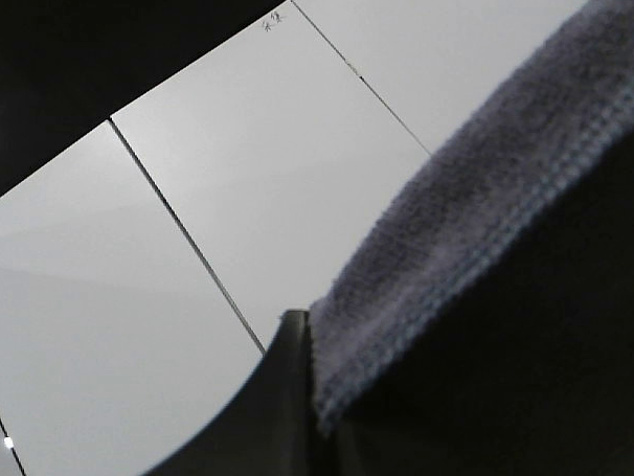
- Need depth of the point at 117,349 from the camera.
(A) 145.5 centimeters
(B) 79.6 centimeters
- (B)
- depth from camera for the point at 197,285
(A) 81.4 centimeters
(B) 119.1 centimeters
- (A)
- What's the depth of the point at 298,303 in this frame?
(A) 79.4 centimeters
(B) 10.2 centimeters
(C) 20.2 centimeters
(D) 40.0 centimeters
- (A)
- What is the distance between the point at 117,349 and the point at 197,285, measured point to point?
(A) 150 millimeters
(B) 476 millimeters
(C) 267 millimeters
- (A)
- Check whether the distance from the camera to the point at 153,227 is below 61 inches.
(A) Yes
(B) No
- (A)
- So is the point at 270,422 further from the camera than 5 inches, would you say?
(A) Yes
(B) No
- (B)
